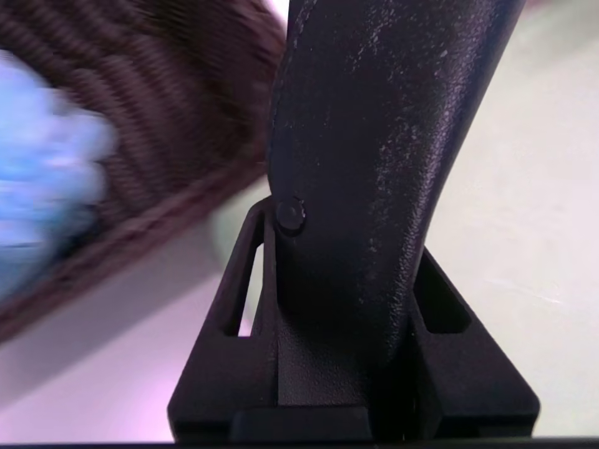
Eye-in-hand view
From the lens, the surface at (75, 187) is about 21.8 cm away.
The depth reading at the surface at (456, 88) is 7.4 cm.
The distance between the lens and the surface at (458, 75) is 7.3 cm.
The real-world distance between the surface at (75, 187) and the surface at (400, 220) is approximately 19.8 cm.
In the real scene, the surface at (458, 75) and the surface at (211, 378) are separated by 7.0 cm, point to point.
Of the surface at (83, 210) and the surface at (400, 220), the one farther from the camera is the surface at (83, 210).
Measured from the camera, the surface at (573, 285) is 26.9 cm away.
